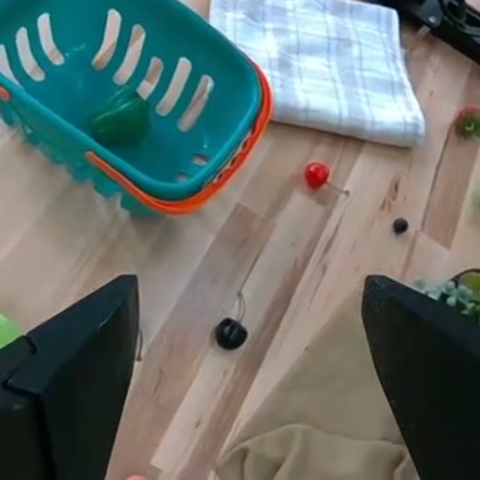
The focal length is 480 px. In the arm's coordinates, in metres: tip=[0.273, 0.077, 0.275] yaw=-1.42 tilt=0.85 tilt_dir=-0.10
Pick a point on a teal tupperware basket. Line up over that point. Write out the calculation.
Teal tupperware basket: at (73, 31)
Going straight down, the gripper lands at: (129, 410)
Error right in the picture ≈ -0.081 m
Error up in the picture ≈ 0.320 m
Picture right, in the arm's axes = (cos(yaw), sin(yaw)) = (cos(-1.42), sin(-1.42)) = (0.150, -0.989)
Picture up, in the arm's axes = (-sin(yaw), cos(yaw)) = (0.989, 0.150)
Move = error right × picture right + error up × picture up = -0.081 × (0.150, -0.989) + 0.320 × (0.989, 0.150) = (0.304, 0.128) m
New position = tip + move = (0.273, 0.077) + (0.304, 0.128) = (0.577, 0.205) m
Distance to move = √(0.304² + 0.128²) = 0.330 m
Lined up before moving (within 0.02 m)? 0.330 ≥ 0.02, so no
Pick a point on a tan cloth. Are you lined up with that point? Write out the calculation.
Tan cloth: at (321, 430)
Going straight down, the gripper lands at: (129, 410)
Error right in the picture ≈ 0.157 m
Error up in the picture ≈ -0.013 m
Picture right, in the arm's axes = (cos(yaw), sin(yaw)) = (cos(-1.42), sin(-1.42)) = (0.150, -0.989)
Picture up, in the arm's axes = (-sin(yaw), cos(yaw)) = (0.989, 0.150)
Move = error right × picture right + error up × picture up = 0.157 × (0.150, -0.989) + (-0.013) × (0.989, 0.150) = (0.011, -0.157) m
New position = tip + move = (0.273, 0.077) + (0.011, -0.157) = (0.284, -0.080) m
Distance to move = √(0.011² + (-0.157)²) = 0.157 m
Lined up (within 0.02 m)? 0.157 ≥ 0.02, so no
